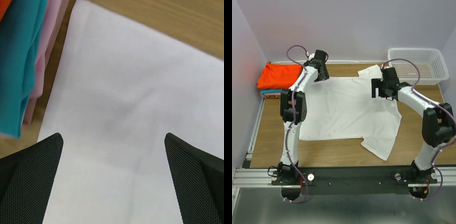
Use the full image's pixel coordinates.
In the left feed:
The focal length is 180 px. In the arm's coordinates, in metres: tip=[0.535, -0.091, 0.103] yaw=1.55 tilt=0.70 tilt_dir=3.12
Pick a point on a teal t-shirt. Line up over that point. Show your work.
Teal t-shirt: pixel (12, 79)
Going straight down, the gripper lands at: (115, 117)
Error right in the picture ≈ -0.085 m
Error up in the picture ≈ 0.046 m
Picture right, in the arm's axes = (cos(yaw), sin(yaw)) = (cos(1.55), sin(1.55)) = (0.021, 1.000)
Picture up, in the arm's axes = (-sin(yaw), cos(yaw)) = (-1.000, 0.021)
Move = error right × picture right + error up × picture up = -0.085 × (0.021, 1.000) + 0.046 × (-1.000, 0.021) = (-0.048, -0.084) m
Target = tip + move = (0.535, -0.091) + (-0.048, -0.084) = (0.487, -0.175) m
Distance to move = √((-0.048)² + (-0.084)²) = 0.097 m
Lined up to begin with (within 0.02 m)? 0.097 ≥ 0.02, so no
